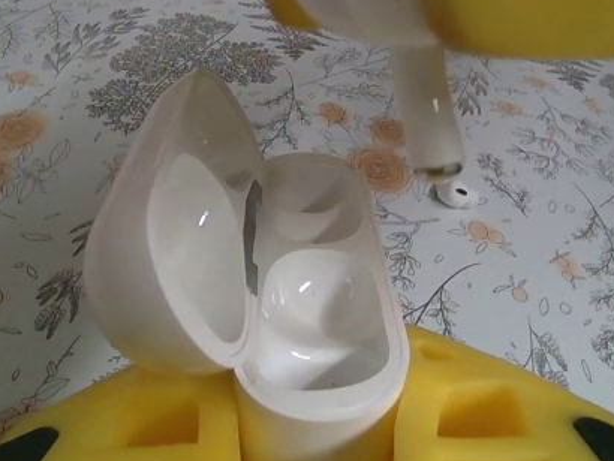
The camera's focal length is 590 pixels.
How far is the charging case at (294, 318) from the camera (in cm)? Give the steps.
Actual size ≈ 4.5 cm
Edge pixels: (130, 151), (393, 419)
Size in pixels = √((393 − 130)² + (419 − 151)²) = 375 px
Depth = focal length × actual size ÷ size in pixels = 590 × 4.5 ÷ 375 = 7.1 cm
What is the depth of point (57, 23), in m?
0.405
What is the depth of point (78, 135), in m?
0.320
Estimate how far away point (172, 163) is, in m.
0.075
